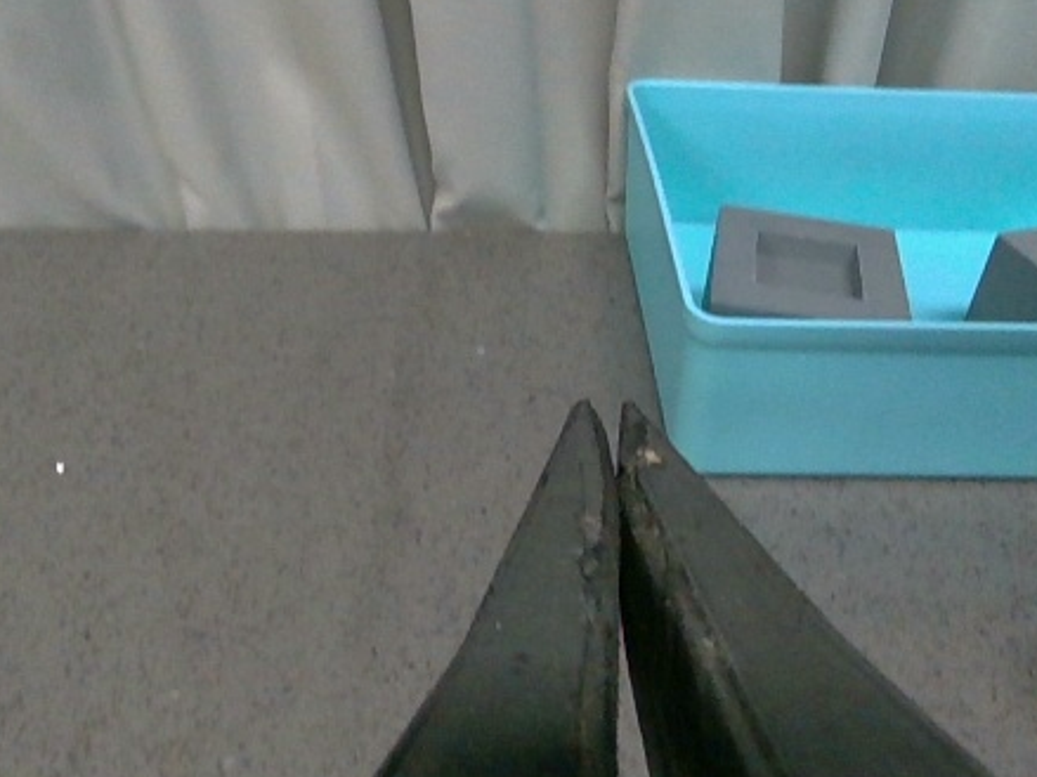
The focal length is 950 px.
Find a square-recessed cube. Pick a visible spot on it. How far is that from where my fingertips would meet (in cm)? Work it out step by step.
Where the fingertips would meet: pixel (597, 423), depth: about 10.2 cm
Square-recessed cube: pixel (783, 265), depth: about 47.5 cm
Ahead = object depth - fingertip depth = 47.5 - 10.2 = 37.3 cm
Right of the fingertips: about 13.1 cm
Down from the fingertips: about -1.1 cm
Total distance = sqrt(ahead^2 + right^2 + down^2) = sqrt(37.3^2 + 13.1^2 + (-1.1)^2) = 39.5 cm
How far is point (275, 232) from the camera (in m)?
0.624
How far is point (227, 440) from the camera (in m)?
0.466
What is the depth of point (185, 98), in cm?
57.4
